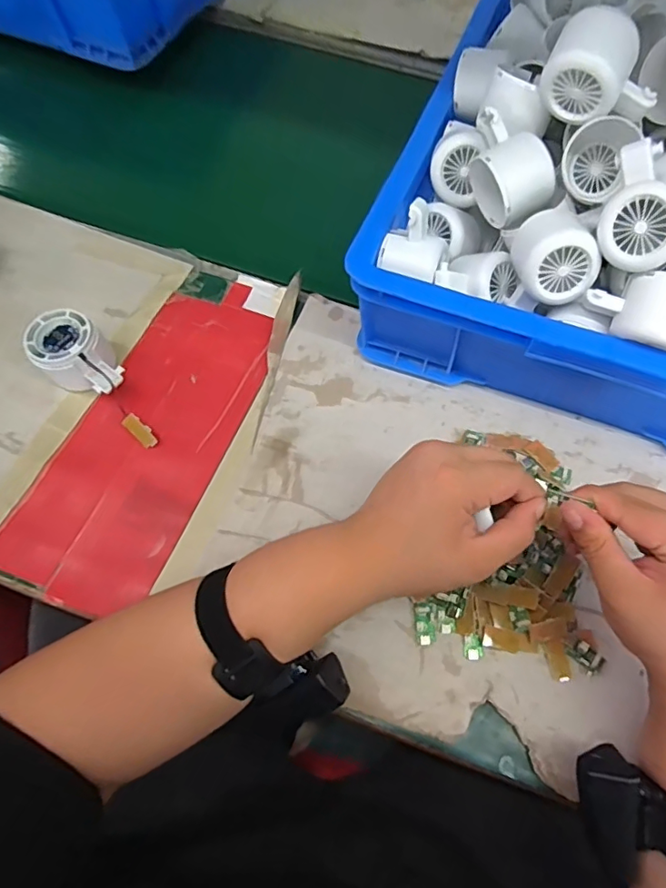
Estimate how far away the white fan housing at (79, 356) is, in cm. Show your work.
Edge pixels: (36, 317), (112, 392)
True size: about 9.4 cm
Size in the image = sqrt((112 - 36)^2 + (392 - 317)^2) = 107 px
Focal length: about 530 px
Distance from the camera = focal length * true size / size in the image = 530 * 9.4 / 107 = 46.6 cm
